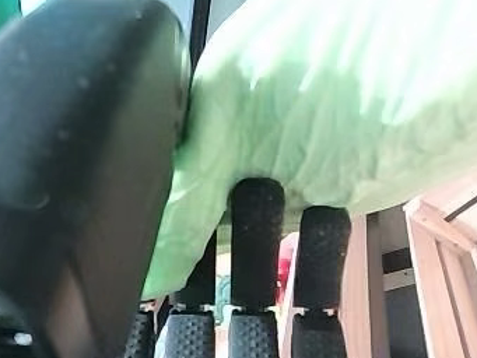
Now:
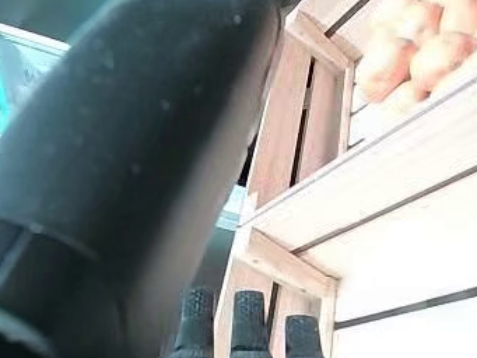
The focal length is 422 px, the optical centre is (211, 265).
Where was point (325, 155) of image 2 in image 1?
out of view
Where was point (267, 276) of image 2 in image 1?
out of view
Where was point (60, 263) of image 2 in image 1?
on the gripper
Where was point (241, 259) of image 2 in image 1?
out of view
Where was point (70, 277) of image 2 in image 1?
on the gripper
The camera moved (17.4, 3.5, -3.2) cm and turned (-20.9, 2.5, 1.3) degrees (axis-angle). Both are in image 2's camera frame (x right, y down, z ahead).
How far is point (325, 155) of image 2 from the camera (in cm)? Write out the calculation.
In image 1: out of view, so can't triangulate
Depth by eye ≈ 55.8 cm
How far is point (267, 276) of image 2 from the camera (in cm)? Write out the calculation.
In image 1: out of view, so can't triangulate
Depth by eye ≈ 45.9 cm
